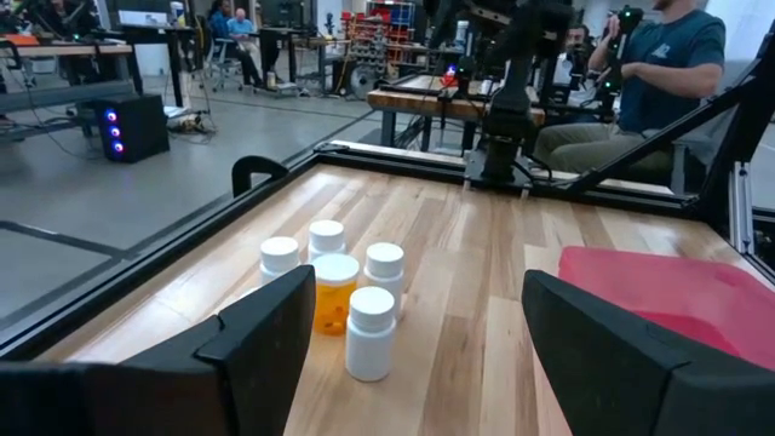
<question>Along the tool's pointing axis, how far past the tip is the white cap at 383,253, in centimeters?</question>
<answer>24.9 cm</answer>
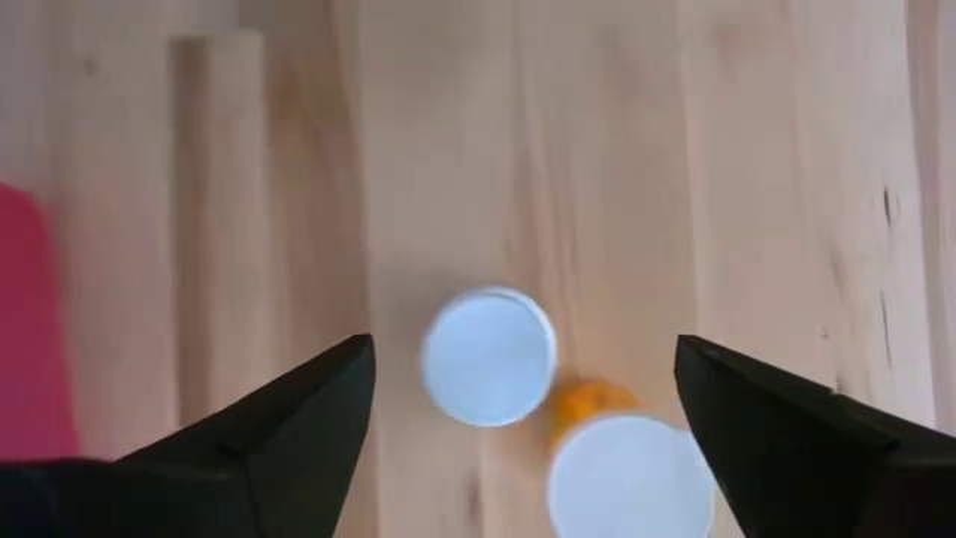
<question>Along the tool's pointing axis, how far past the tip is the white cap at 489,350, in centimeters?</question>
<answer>1.8 cm</answer>
